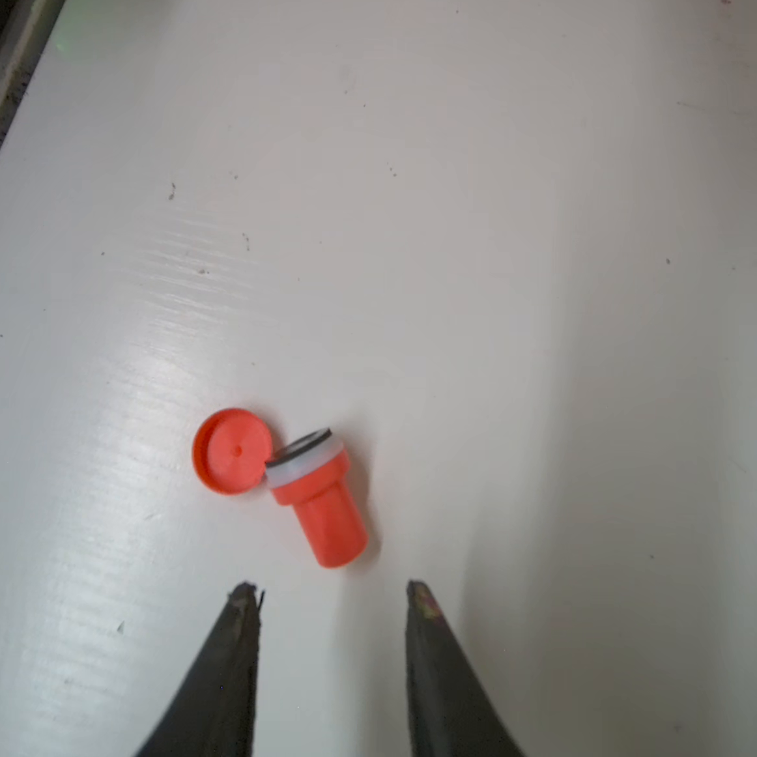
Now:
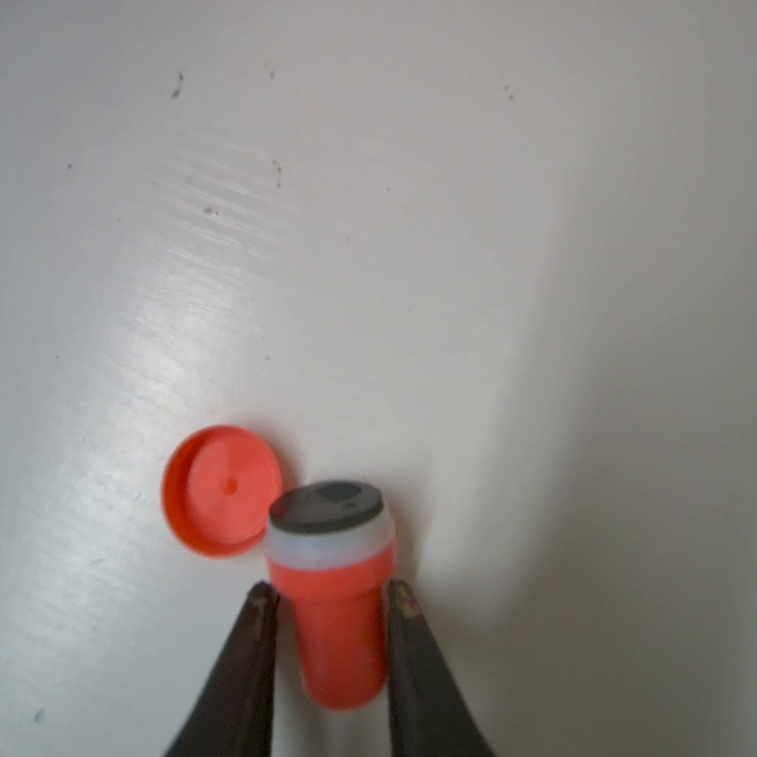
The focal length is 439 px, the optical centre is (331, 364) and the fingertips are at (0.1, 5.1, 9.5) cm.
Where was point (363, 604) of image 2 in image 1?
[333, 492]
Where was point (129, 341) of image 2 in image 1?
[157, 365]
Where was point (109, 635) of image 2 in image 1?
[163, 565]
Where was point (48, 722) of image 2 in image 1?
[127, 631]
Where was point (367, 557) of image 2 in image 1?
[327, 461]
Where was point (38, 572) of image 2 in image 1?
[109, 530]
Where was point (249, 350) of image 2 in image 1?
[241, 359]
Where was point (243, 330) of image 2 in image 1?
[235, 347]
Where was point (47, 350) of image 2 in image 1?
[101, 379]
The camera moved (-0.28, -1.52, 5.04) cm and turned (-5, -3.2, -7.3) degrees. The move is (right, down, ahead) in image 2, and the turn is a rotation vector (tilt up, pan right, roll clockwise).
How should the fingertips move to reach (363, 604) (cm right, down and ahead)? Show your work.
Same point in image 1: (333, 492)
Lens distortion: small
Without the rotation = (333, 492) rotated by (5, 3.2, 7.3) degrees = (344, 452)
Disparity in y = 452 − 604 = -152 px
Pixels from centre = 452 − 364 = 88 px
Depth = (focal length × move down − pixels from centre × move ahead) ÷ disparity = (439 × (-1.52) − 88 × 5.04) ÷ (-152) = (-667.28 − 443.52) ÷ (-152) = -1110.8 ÷ (-152) = 7.3 cm
Right of the camera ≈ 0.5 cm
Down from the camera ≈ 3.7 cm
From the fingertips = (right, down, depth) − fingertips = (0.5, 3.7, 7.3) − (0.1, 5.1, 9.5) = (0.4, -1.4, -2.2) cm
Between the fingers? no
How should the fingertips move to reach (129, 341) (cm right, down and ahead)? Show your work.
Same point in image 1: (157, 365)
Lens distortion: small
Without the rotation = (157, 365) rotated by (5, 3.2, 7.3) degrees = (188, 307)
Disparity in x = 188 − 129 = 59 px
Pixels from centre = 188 − 331 = -143 px
Depth = (focal length × move right − pixels from centre × move ahead) ÷ disparity = (439 × (-0.28) − (-143) × 5.04) ÷ 59 = (-122.92 − (-720.72)) ÷ 59 = 597.8 ÷ 59 = 10.1 cm
Right of the camera = (x − centre x) × depth ÷ focal length = (129 − 331) × 10.1 ÷ 439 = -4.6 cm
Down from the camera = (y − centre y) × depth ÷ focal length = (341 − 364) × 10.1 ÷ 439 = -0.5 cm
From the fingertips = (right, down, depth) − fingertips = (-4.6, -0.5, 10.1) − (0.1, 5.1, 9.5) = (-4.7, -5.6, 0.6) cm
Between the fingers? no
